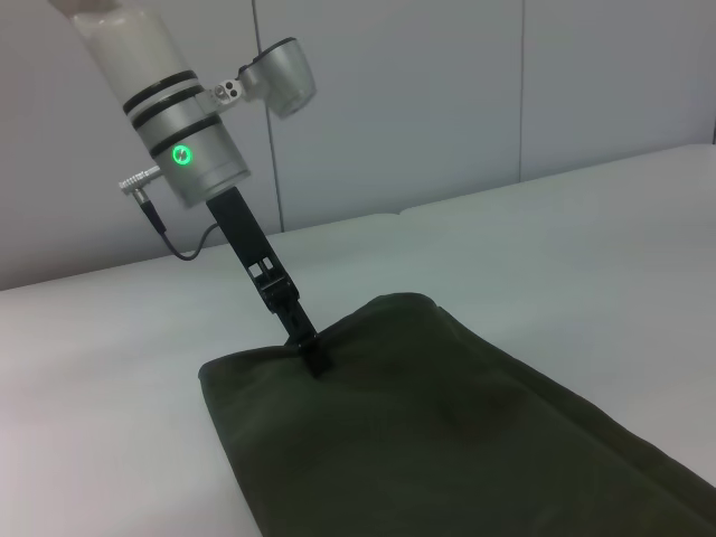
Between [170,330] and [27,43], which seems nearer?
[170,330]

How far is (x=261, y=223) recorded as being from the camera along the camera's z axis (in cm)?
90.5

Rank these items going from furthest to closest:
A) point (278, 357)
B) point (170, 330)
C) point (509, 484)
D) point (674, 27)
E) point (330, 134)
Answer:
point (674, 27) → point (330, 134) → point (170, 330) → point (278, 357) → point (509, 484)

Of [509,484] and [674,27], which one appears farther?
[674,27]

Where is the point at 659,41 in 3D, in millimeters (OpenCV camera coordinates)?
(457, -354, 1059)

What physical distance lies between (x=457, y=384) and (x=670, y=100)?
32.19 inches

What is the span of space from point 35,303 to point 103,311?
0.092 meters

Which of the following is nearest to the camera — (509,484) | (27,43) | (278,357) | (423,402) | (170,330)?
(509,484)

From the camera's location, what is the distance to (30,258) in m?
0.811

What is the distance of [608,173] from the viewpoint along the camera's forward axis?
40.73 inches

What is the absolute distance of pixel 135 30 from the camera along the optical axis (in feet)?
1.452

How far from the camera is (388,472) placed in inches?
16.58

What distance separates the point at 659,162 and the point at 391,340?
70.1cm

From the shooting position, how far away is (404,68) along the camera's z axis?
2.997 ft

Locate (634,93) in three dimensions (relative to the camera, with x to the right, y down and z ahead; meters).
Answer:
(0.425, -0.279, 1.076)

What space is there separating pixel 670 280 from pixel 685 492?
0.319 meters

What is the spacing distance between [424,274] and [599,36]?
541 mm

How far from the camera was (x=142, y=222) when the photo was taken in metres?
0.845

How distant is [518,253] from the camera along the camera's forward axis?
2.488 feet

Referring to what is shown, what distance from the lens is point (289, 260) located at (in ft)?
2.615

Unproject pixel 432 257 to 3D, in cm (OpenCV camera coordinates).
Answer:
(7.7, -1.5, 76.4)

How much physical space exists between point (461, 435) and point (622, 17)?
2.673 ft

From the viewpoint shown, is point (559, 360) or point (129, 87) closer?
point (129, 87)
